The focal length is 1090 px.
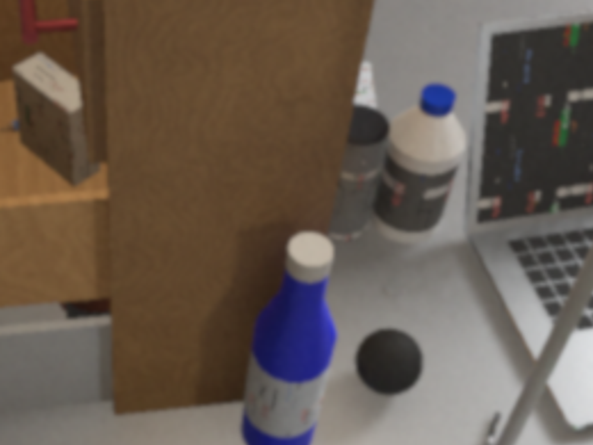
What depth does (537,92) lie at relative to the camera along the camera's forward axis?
1.025m

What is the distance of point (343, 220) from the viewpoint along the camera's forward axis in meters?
1.032

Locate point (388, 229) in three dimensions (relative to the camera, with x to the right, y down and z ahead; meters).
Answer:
(0.087, 0.007, 1.061)

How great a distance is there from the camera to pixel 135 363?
84.8cm

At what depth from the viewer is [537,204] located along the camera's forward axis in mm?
1077

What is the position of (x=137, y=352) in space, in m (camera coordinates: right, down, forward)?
(-0.123, 0.101, 0.838)

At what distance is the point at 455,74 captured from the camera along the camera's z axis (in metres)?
1.247

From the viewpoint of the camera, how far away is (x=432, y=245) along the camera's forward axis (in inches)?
42.09

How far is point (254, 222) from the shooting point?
2.472 feet

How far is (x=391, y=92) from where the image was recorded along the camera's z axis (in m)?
1.216

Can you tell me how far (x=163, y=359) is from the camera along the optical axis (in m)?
0.851
